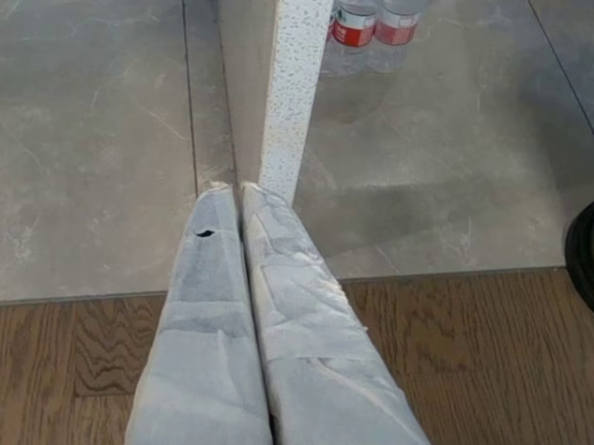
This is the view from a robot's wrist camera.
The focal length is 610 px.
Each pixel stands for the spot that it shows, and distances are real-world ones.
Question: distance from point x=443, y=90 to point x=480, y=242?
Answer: 10.9 in

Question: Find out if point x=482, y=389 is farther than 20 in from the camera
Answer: yes

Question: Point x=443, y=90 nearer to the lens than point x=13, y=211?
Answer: no

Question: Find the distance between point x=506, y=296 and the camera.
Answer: 33.8 in

